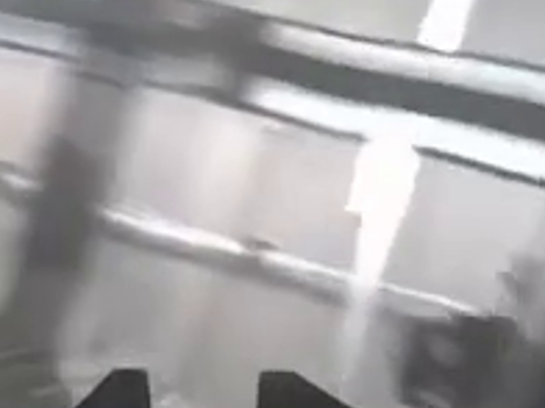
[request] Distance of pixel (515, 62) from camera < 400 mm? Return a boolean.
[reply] true
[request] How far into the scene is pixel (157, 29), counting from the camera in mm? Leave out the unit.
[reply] 343
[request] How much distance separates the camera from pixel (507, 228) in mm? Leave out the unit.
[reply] 299
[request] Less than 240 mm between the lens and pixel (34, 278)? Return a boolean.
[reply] false
